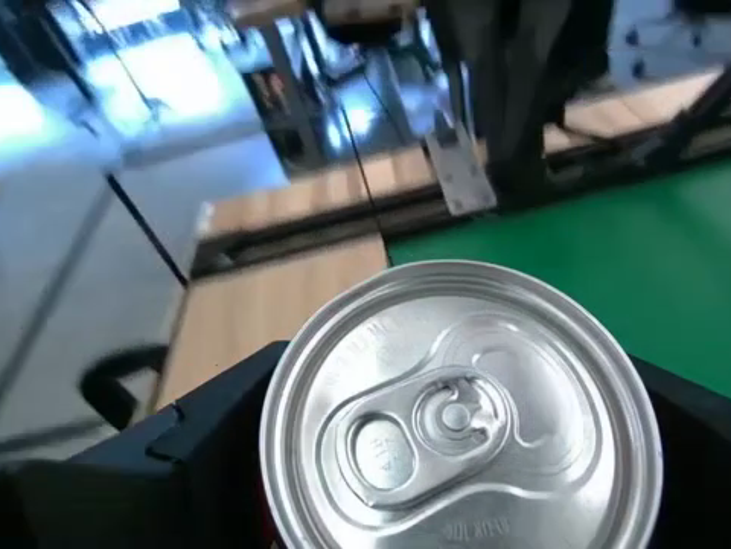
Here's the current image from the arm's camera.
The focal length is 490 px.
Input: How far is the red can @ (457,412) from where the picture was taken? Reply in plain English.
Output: I'd estimate 3.0 in.
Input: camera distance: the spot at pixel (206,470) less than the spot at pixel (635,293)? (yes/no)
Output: yes
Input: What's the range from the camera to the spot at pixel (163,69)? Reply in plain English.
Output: About 122.2 in.
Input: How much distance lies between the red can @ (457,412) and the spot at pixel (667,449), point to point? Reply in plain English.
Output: They're about 1.3 in apart.
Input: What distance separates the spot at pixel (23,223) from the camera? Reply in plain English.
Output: The spot at pixel (23,223) sits about 100.3 in away.
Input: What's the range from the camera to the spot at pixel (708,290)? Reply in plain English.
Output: Maybe 15.7 in.
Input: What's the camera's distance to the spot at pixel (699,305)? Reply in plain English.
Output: It's about 15.3 in away.
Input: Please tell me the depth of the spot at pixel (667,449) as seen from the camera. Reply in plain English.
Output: The camera is 2.9 in from the spot at pixel (667,449).
